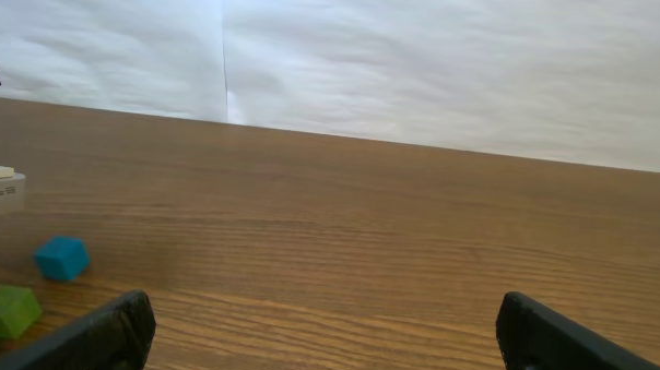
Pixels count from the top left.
[request] Assuming grippers parked at each side edge of the image and the closer one picks things up, will the right gripper pick up the blue cube located at (62, 259)?
[reply] no
[request] If the green cube located at (6, 311) had to be moved to sit on the centre marker, should it go right or left?
[reply] right
